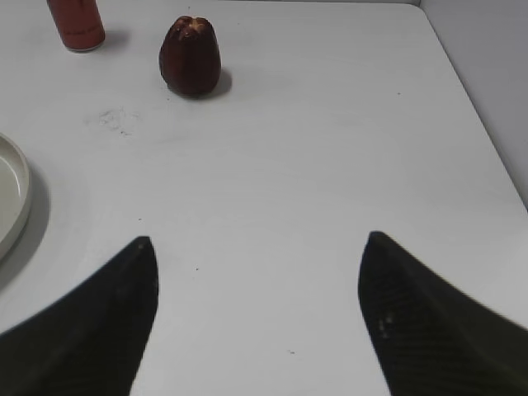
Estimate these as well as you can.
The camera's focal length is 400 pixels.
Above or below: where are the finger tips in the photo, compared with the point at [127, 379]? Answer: above
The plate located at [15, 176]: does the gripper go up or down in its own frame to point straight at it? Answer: down
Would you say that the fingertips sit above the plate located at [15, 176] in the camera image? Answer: no
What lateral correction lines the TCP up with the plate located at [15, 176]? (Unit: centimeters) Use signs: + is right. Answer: -22.5
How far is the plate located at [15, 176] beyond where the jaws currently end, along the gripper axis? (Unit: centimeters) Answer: 25.6
